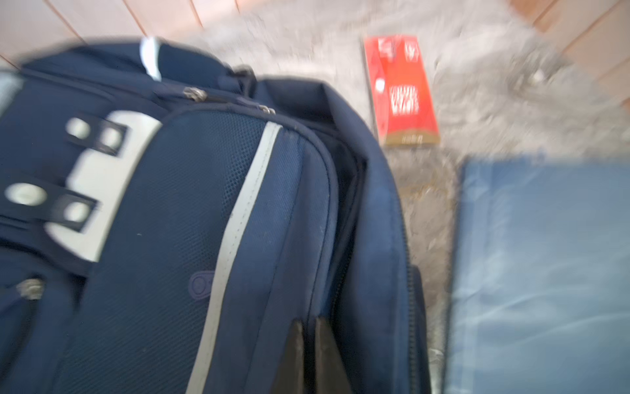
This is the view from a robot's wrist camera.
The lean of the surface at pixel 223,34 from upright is 90 deg.
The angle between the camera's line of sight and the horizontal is 71 deg.
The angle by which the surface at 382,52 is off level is 2 deg.
